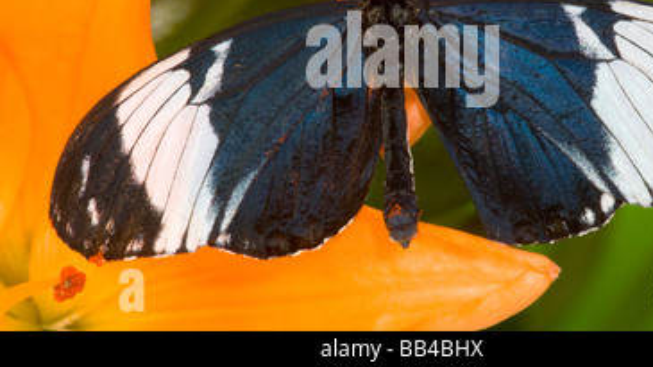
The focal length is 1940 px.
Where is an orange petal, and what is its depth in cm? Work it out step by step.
Pixel: (315, 287)
Edge pixels: (40, 298), (555, 273)
Size in pixels = √((555 − 40)² + (298 − 273)²) = 516 px
Real size ≈ 5.1 cm
Distance from the camera = focal length × real size / size in pixels = 1940 × 5.1 / 516 = 19.2 cm
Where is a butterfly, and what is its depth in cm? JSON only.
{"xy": [496, 126], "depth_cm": 20.3}
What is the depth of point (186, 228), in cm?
19.2
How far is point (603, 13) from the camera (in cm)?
19.8
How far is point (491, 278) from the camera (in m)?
0.19
